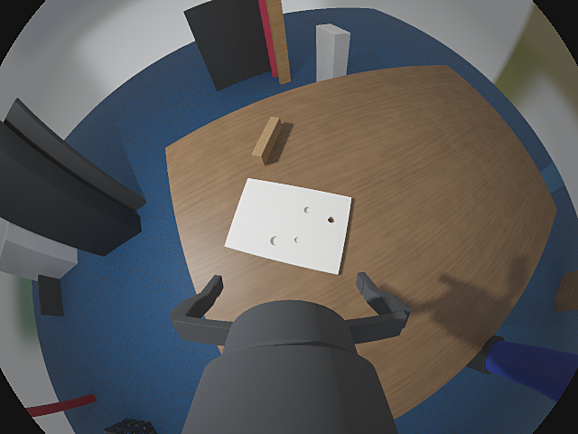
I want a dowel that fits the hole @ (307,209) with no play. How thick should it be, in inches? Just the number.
0.5
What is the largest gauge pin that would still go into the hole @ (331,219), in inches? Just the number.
0.5
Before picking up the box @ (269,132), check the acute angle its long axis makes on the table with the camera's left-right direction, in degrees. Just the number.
72
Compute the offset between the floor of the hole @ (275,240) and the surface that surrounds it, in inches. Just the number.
0.2
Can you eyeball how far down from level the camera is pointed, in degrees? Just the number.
70
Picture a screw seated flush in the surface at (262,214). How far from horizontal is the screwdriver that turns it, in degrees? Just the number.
90
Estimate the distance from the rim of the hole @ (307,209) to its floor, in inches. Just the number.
0.2
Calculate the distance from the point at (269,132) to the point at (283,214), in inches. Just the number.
6.9
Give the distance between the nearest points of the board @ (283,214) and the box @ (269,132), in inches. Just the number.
1.5
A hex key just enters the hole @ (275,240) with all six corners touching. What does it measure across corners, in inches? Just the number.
0.7
